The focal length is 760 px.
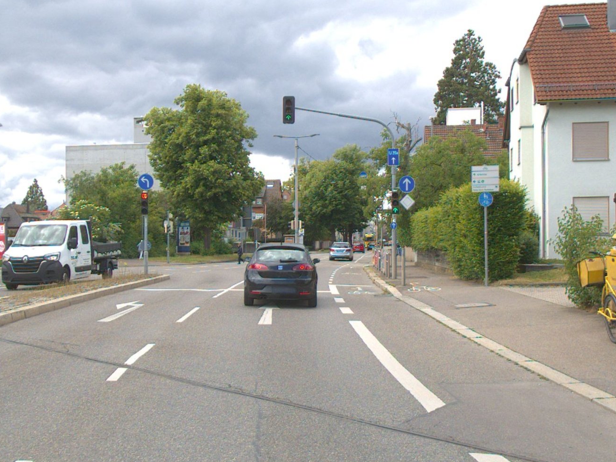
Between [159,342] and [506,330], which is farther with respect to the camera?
[506,330]

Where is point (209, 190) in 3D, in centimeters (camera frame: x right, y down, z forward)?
(-869, -343, 6677)

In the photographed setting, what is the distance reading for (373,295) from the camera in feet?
72.4

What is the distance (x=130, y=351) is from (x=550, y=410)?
18.9 ft

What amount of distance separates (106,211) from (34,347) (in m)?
48.8

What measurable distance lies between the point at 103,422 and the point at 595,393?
4928mm

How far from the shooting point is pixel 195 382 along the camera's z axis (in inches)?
327

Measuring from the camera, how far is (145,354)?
1026 cm

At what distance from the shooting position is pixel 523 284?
22727 mm

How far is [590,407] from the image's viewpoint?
735 cm

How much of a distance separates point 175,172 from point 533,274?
4850 centimetres

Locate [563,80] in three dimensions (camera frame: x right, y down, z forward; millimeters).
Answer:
(9990, -5617, 30043)

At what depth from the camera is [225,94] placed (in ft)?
217

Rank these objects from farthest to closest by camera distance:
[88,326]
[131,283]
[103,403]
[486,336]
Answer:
1. [131,283]
2. [88,326]
3. [486,336]
4. [103,403]

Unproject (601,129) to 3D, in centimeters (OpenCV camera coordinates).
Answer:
(1121, -370, 2930)

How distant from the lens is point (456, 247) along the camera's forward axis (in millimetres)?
26363

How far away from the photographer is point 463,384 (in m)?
8.42

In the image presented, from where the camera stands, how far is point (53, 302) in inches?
647

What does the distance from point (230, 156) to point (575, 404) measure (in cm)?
6131

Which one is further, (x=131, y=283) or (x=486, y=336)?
(x=131, y=283)

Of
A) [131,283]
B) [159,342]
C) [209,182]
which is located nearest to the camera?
[159,342]

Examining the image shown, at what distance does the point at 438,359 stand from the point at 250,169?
6073 cm

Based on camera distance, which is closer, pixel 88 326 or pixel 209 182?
pixel 88 326
